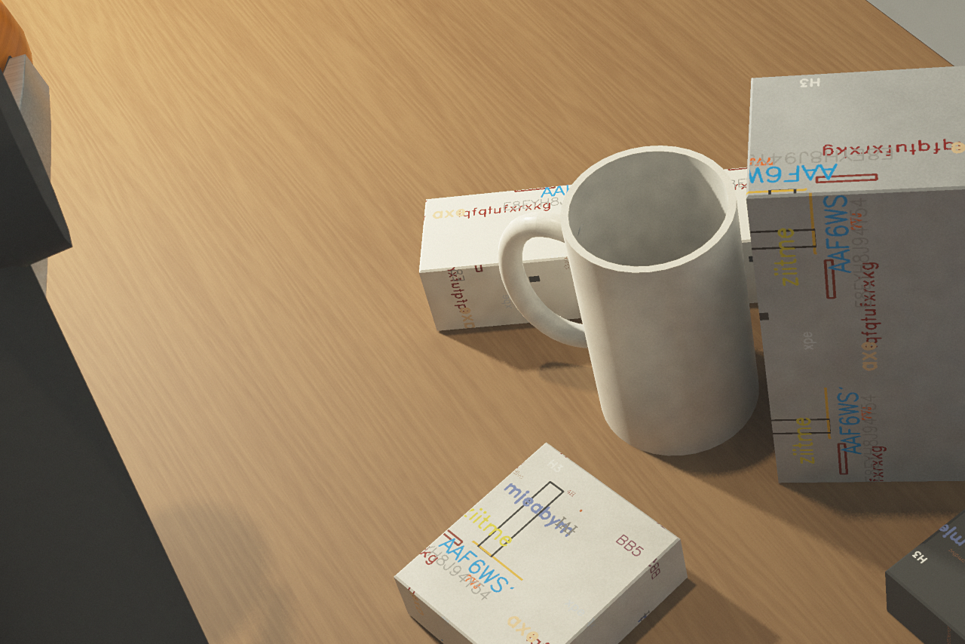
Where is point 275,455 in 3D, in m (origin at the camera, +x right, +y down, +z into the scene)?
(-0.088, 0.057, 0.794)

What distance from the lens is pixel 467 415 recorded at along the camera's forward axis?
0.789 meters

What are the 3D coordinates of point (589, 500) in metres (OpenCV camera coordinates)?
(0.041, 0.068, 0.714)

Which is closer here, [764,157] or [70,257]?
[764,157]

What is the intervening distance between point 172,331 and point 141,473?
81 millimetres

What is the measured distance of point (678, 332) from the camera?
699 millimetres

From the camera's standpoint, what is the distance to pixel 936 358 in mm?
667

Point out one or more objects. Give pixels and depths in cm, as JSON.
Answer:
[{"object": "mug", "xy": [653, 315], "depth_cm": 69.1}]

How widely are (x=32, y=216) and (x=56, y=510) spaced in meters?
0.064

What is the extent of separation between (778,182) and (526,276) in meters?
0.164

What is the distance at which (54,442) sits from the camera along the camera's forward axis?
0.392 meters

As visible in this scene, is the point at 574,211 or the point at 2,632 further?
the point at 574,211

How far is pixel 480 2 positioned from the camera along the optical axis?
38.24 inches

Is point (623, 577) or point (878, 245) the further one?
point (623, 577)

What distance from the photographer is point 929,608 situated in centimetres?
65.6

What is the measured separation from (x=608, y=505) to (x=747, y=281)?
0.439 ft

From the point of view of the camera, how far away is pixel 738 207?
78.5 centimetres

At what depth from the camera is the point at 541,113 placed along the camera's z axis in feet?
2.971
